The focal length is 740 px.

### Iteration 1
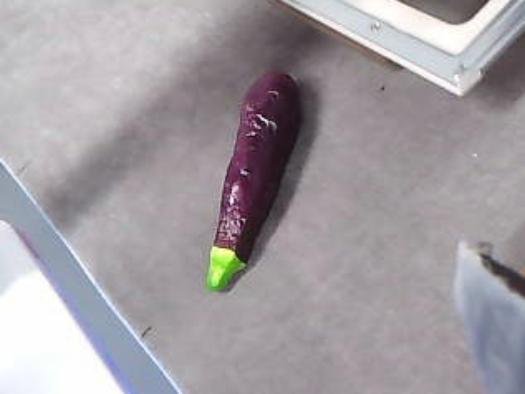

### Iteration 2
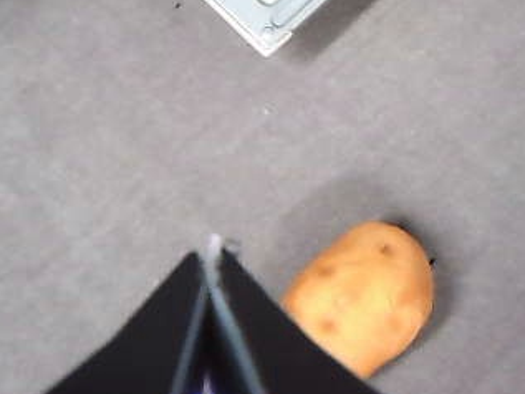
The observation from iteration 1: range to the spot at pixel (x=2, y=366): 58cm
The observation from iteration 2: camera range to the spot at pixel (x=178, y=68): 45cm
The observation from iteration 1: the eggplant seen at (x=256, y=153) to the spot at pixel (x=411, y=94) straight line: 12cm
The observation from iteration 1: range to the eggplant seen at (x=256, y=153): 53cm
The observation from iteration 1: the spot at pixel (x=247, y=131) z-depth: 54cm
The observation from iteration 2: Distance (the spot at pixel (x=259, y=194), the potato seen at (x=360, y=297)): 10cm
